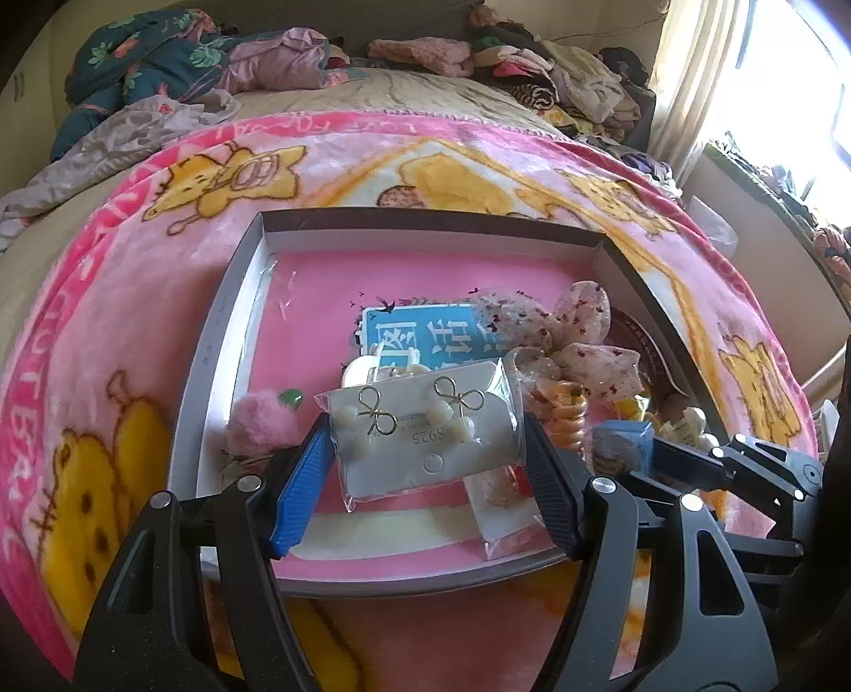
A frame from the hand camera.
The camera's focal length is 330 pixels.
Query: If the two objects switched spots, which would shift right in the camera's view, the pink pompom or the white earring card seen at 420,431?
Result: the pink pompom
Query: To crop this photo so the white earring card seen at 420,431 stays in but the pink pompom is cut off, which side should I trim from, right or left?
Result: left
